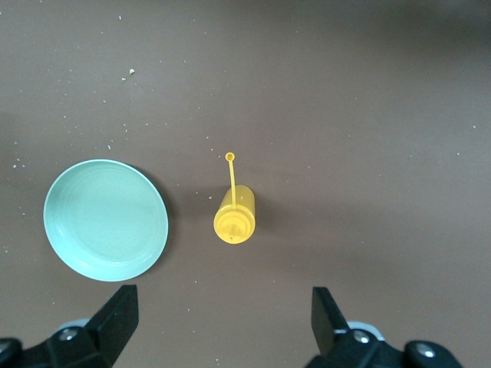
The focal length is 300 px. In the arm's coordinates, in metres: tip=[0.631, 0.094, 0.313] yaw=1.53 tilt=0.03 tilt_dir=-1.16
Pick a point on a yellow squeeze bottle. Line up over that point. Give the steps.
Yellow squeeze bottle: at (234, 222)
Going straight down, the gripper lands at: (240, 219)
Offset right in the picture ≈ -0.007 m
Offset up in the picture ≈ -0.004 m
Picture right, in the arm's axes = (cos(yaw), sin(yaw)) = (cos(1.53), sin(1.53)) = (0.041, 0.999)
Picture up, in the arm's axes = (-sin(yaw), cos(yaw)) = (-0.999, 0.041)
Move = offset right × picture right + offset up × picture up = -0.007 × (0.041, 0.999) + (-0.004) × (-0.999, 0.041) = (0.004, -0.007) m
Target = tip + move = (0.631, 0.094) + (0.004, -0.007) = (0.635, 0.087) m
Length of the move = √(0.004² + (-0.007)²) = 0.008 m
Lined up to begin with (within 0.02 m)? 0.008 < 0.02, so yes
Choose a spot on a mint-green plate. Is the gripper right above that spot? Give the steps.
Mint-green plate: at (106, 221)
Going straight down, the gripper lands at: (240, 219)
Offset right in the picture ≈ -0.228 m
Offset up in the picture ≈ -0.040 m
Picture right, in the arm's axes = (cos(yaw), sin(yaw)) = (cos(1.53), sin(1.53)) = (0.041, 0.999)
Picture up, in the arm's axes = (-sin(yaw), cos(yaw)) = (-0.999, 0.041)
Move = offset right × picture right + offset up × picture up = -0.228 × (0.041, 0.999) + (-0.040) × (-0.999, 0.041) = (0.031, -0.229) m
Target = tip + move = (0.631, 0.094) + (0.031, -0.229) = (0.662, -0.135) m
Length of the move = √(0.031² + (-0.229)²) = 0.231 m
Lined up (within 0.02 m)? 0.231 ≥ 0.02, so no
